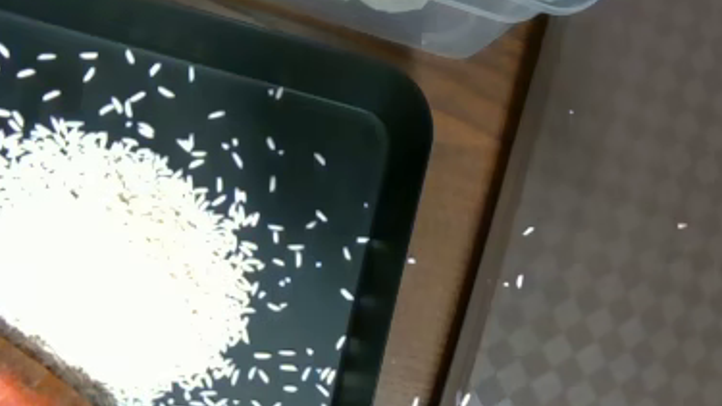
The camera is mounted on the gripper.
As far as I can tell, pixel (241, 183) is 26.9 centimeters from the camera.
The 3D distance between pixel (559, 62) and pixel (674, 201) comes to 8.9 centimeters.
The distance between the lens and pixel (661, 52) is 30.0 centimeters.
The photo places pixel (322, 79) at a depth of 26.6 centimeters.
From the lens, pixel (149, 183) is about 26.4 centimeters away.
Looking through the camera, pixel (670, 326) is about 29.2 centimeters away.
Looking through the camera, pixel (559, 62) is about 29.3 centimeters away.
